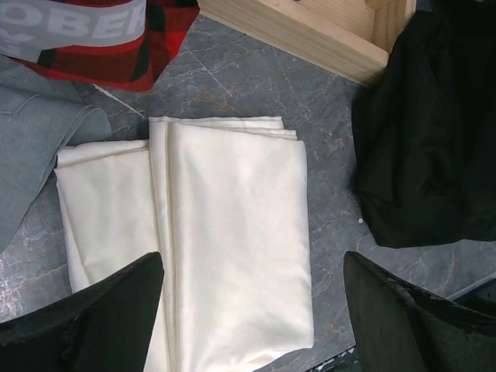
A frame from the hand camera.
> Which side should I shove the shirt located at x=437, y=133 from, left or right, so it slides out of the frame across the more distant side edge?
right
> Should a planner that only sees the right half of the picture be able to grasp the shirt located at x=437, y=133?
yes
